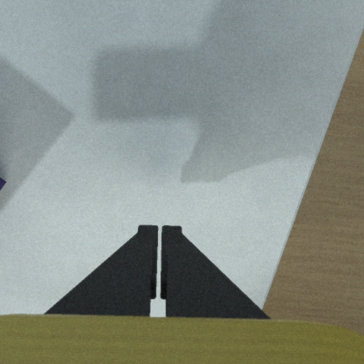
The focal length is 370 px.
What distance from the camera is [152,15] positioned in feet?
0.356

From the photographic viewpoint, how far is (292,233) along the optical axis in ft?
3.795

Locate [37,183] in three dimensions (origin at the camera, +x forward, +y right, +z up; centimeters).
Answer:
(12.7, -5.0, -0.1)

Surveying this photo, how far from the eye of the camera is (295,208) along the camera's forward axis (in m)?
0.142

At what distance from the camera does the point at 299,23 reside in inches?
4.48

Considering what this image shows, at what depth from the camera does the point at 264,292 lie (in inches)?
6.28

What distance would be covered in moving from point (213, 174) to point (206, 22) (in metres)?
0.050

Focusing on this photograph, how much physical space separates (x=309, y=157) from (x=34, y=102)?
0.094 m

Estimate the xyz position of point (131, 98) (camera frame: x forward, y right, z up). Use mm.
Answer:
(118, -16, 27)

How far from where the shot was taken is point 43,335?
0.055m

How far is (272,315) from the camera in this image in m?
1.302

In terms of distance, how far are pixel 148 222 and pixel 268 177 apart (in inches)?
1.83

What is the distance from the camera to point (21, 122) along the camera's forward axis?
118 millimetres

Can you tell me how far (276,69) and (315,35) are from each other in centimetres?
1.5

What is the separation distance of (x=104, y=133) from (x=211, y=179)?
0.041m

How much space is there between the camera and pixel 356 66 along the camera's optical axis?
3.128 feet

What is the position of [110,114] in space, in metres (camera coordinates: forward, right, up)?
(0.119, -0.023, 0.022)
